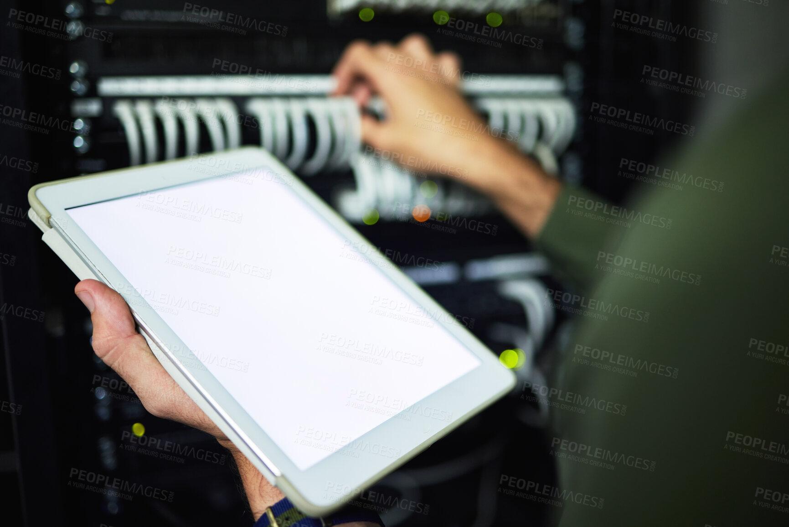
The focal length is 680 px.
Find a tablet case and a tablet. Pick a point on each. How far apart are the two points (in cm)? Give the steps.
Tablet case: at (160, 356), depth ≈ 35.0 cm
Tablet: at (278, 317), depth ≈ 37.3 cm
Gap across the image ≈ 5.9 cm
Depth gap = 37.3 − 35.0 = 2.3 cm
Distance = √(gap across the image² + depth gap²) = √(5.9² + 2.3²) = 6.3 cm
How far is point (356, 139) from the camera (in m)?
0.548
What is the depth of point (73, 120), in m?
0.459
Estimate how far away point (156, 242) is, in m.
0.367
